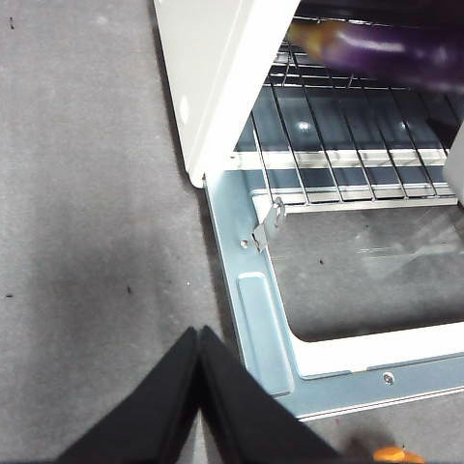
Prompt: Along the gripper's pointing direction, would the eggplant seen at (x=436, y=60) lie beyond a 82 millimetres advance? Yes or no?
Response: Yes.

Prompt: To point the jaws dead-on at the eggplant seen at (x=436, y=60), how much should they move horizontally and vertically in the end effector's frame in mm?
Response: right by 153, up by 76

